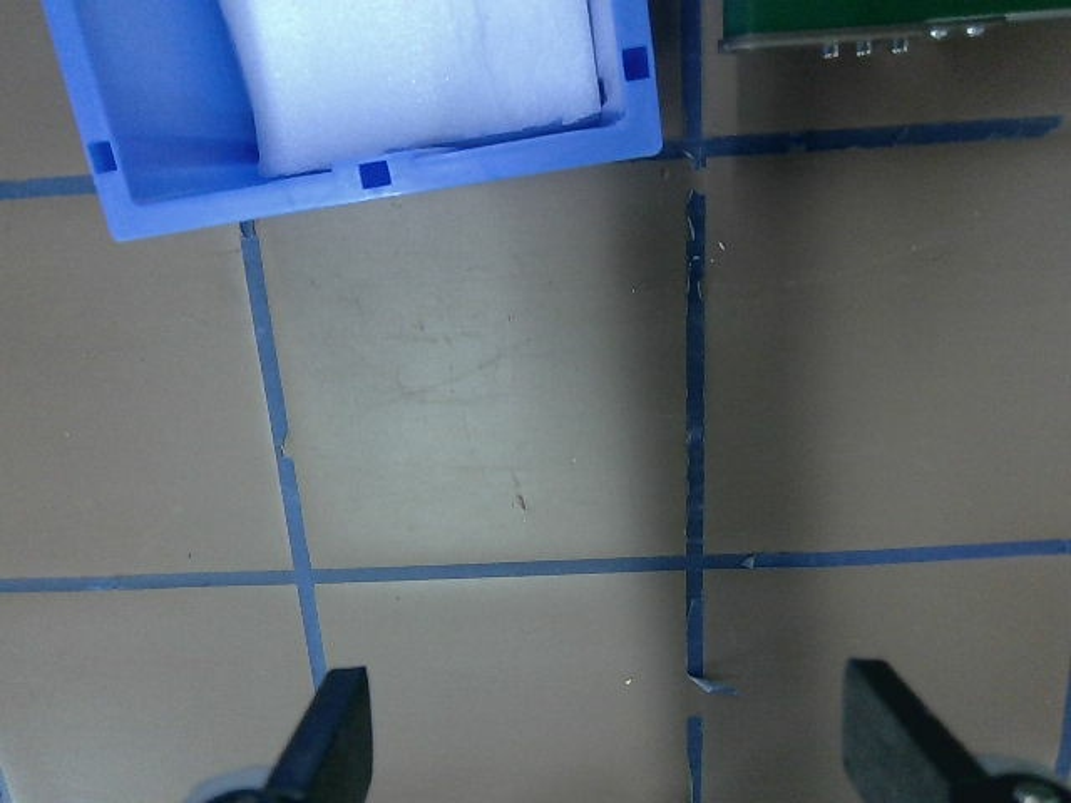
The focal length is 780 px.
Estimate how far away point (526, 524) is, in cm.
45.9
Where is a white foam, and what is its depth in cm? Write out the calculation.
Position in the image: (352, 79)
Edge pixels: (248, 88), (592, 49)
Size in pixels = sqrt((592 - 248)^2 + (88 - 49)^2) = 346 px
Real size ≈ 15.7 cm
Depth = focal length * real size / size in pixels = 780 * 15.7 / 346 = 35.4 cm
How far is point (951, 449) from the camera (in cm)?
44.0
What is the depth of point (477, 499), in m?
0.455
